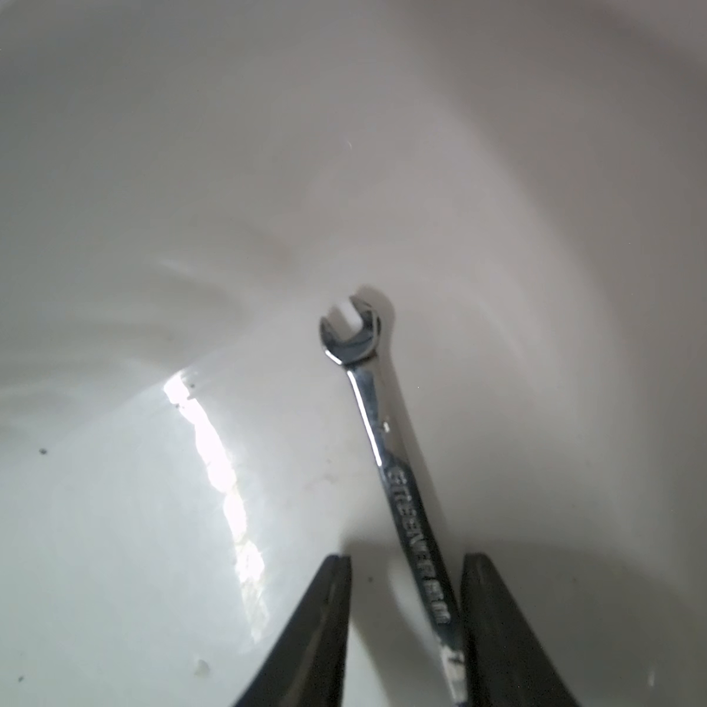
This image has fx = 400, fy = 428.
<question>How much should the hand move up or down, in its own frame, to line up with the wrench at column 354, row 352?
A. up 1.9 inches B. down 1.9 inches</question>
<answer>A. up 1.9 inches</answer>
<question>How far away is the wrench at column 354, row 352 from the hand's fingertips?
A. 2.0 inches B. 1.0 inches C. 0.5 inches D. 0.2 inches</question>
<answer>A. 2.0 inches</answer>
